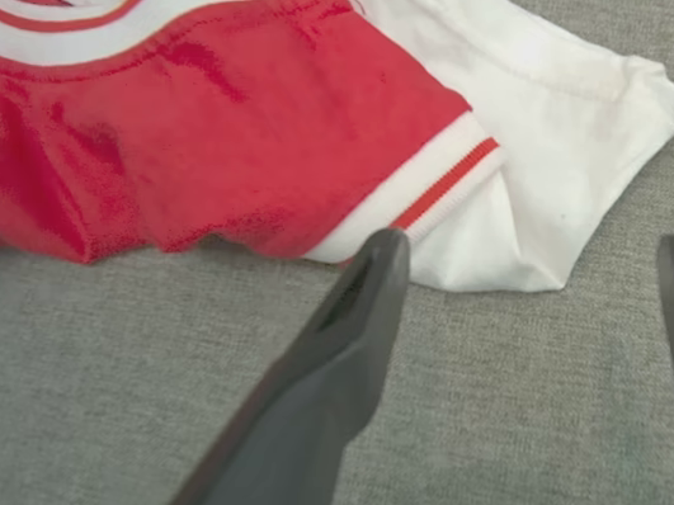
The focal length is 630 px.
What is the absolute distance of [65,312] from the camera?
0.204 meters

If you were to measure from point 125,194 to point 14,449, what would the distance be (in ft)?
0.243

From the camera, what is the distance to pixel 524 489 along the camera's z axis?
153 millimetres

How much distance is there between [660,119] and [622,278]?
0.045 metres

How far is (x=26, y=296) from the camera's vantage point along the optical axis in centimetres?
20.9

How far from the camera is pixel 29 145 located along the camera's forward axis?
0.650 ft

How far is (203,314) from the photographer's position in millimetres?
190

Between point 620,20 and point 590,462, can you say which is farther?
point 620,20

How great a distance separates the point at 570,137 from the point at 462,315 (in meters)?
0.057

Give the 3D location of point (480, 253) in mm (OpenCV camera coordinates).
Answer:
(36, 1, 155)

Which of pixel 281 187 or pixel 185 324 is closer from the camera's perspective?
pixel 281 187

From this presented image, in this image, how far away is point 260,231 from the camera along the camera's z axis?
162 mm

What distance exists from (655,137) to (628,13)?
5.6 centimetres

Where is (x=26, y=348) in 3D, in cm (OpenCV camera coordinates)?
(-8.5, 2.6, 20.5)

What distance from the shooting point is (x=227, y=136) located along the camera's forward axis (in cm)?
16.6

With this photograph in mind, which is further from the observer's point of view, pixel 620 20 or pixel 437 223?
pixel 620 20

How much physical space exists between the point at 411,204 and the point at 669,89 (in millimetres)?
81

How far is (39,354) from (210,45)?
0.100 meters

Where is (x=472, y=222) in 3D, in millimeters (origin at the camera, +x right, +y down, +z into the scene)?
(34, -7, 154)

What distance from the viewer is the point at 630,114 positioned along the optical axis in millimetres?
153

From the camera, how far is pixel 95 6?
0.648 feet
